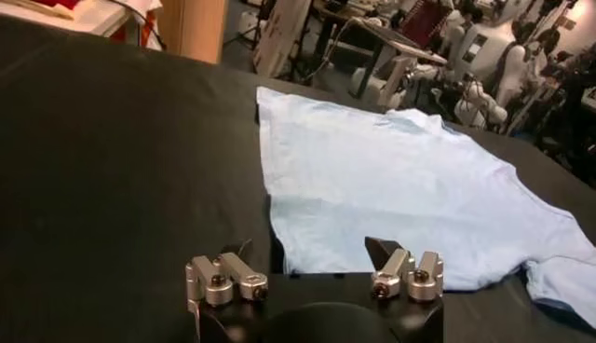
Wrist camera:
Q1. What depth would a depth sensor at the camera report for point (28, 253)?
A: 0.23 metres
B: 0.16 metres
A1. A

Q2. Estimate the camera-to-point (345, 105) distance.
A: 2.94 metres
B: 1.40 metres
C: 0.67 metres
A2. C

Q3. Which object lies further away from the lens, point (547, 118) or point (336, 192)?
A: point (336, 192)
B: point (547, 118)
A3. B

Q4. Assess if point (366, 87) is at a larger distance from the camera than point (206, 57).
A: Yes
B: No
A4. A

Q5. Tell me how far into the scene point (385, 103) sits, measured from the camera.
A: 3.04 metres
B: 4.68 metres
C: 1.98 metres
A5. C

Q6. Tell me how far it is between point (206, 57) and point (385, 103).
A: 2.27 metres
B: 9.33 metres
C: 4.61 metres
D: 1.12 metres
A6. D

